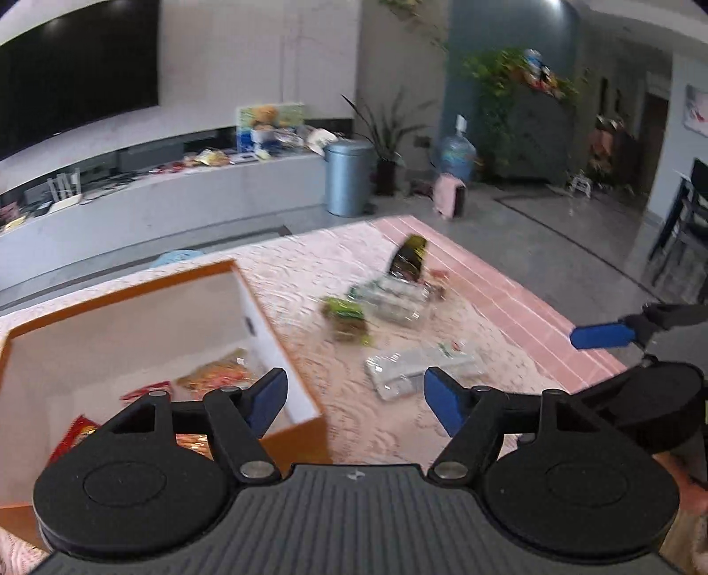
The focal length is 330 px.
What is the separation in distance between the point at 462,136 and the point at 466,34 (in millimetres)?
879

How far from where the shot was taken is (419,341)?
1.355 feet

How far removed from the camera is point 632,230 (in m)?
2.259

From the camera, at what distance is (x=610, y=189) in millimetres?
3618

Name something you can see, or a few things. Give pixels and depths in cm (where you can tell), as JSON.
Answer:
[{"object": "dark packet", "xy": [409, 257], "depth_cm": 47.3}, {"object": "clear white packet", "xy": [416, 365]}, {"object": "green packet", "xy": [349, 312], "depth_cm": 39.4}, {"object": "orange box", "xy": [290, 436], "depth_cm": 17.9}]

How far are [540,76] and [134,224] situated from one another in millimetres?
3380

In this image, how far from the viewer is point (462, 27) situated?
178.7 cm

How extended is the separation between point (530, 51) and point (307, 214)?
259.8 centimetres

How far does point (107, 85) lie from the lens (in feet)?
3.345

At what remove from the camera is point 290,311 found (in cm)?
45.2

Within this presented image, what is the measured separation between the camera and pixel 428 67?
1930 millimetres

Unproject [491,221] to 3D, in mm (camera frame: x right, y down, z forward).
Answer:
(840, -468, 1876)

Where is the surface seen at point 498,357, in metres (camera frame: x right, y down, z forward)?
(0.184, 0.076, 0.394)

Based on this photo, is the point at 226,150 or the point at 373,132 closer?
the point at 226,150

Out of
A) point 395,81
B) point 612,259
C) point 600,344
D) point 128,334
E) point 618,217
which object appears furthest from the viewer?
point 618,217

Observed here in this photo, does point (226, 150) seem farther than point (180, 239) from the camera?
Yes

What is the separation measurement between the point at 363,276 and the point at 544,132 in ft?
9.908

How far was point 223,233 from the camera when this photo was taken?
5.075 ft
